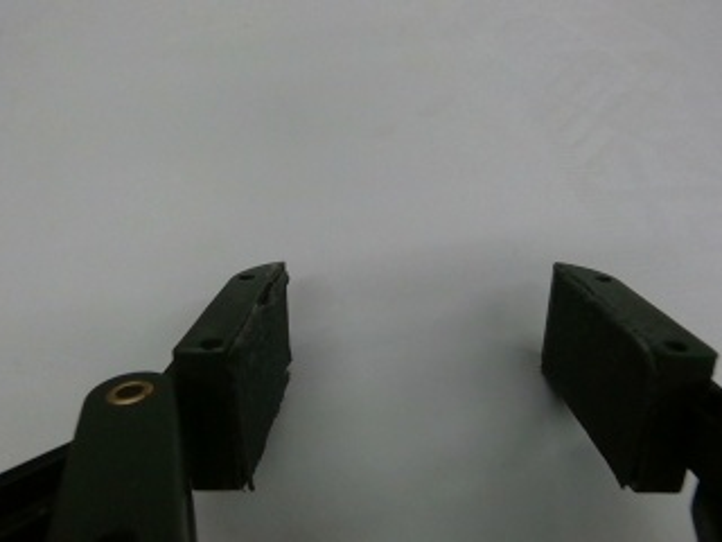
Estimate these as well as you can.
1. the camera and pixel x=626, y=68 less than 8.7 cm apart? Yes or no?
no
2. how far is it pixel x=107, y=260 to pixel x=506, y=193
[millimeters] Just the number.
112
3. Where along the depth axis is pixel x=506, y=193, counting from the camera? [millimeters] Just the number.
136
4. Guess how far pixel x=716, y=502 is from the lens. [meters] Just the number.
0.058
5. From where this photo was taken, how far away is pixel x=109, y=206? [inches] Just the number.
5.7
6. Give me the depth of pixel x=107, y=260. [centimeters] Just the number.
13.5
